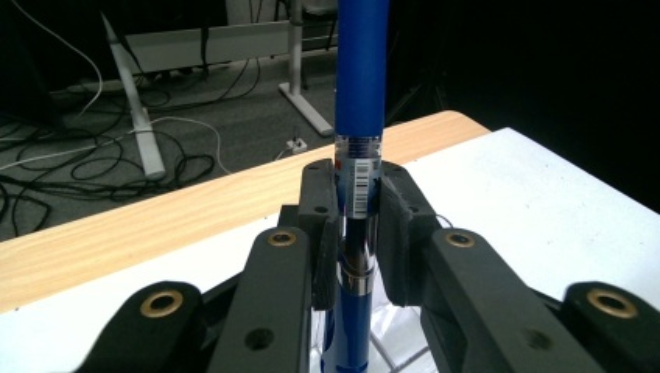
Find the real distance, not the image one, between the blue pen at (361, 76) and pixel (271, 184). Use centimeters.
32.0
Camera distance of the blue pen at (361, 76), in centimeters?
9.3
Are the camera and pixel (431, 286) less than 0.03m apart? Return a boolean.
False
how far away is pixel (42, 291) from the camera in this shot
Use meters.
0.281
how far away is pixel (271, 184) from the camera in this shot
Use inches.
15.8
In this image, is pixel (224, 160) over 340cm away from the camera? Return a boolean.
False
